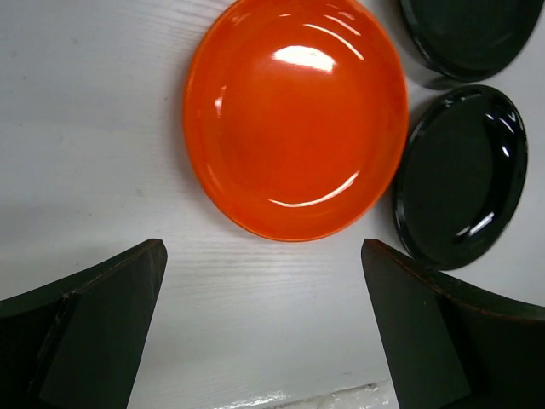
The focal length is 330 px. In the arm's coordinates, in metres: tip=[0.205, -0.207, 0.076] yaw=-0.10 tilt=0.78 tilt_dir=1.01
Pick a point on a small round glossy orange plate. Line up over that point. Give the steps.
Small round glossy orange plate: pixel (295, 112)
Going straight down, the gripper lands at: (230, 220)
Error right in the picture: about 0.047 m
Error up in the picture: about 0.062 m
Picture right, in the arm's axes = (cos(yaw), sin(yaw)) = (cos(-0.10), sin(-0.10)) = (0.995, -0.100)
Picture up, in the arm's axes = (-sin(yaw), cos(yaw)) = (0.100, 0.995)
Move = error right * picture right + error up * picture up = 0.047 * (0.995, -0.100) + 0.062 * (0.100, 0.995) = (0.053, 0.057) m
Target = tip + move = (0.205, -0.207) + (0.053, 0.057) = (0.258, -0.150) m
Distance to move = sqrt(0.053^2 + 0.057^2) = 0.078 m
Already lined up (within 0.02 m)? 0.078 >= 0.02, so no
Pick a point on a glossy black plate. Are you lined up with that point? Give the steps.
Glossy black plate: pixel (458, 183)
Going straight down, the gripper lands at: (230, 220)
Error right in the picture: about 0.198 m
Error up in the picture: about 0.009 m
Picture right, in the arm's axes = (cos(yaw), sin(yaw)) = (cos(-0.10), sin(-0.10)) = (0.995, -0.100)
Picture up, in the arm's axes = (-sin(yaw), cos(yaw)) = (0.100, 0.995)
Move = error right * picture right + error up * picture up = 0.198 * (0.995, -0.100) + 0.009 * (0.100, 0.995) = (0.198, -0.011) m
Target = tip + move = (0.205, -0.207) + (0.198, -0.011) = (0.403, -0.218) m
Distance to move = sqrt(0.198^2 + (-0.011)^2) = 0.198 m
Lined up (within 0.02 m)? 0.198 >= 0.02, so no
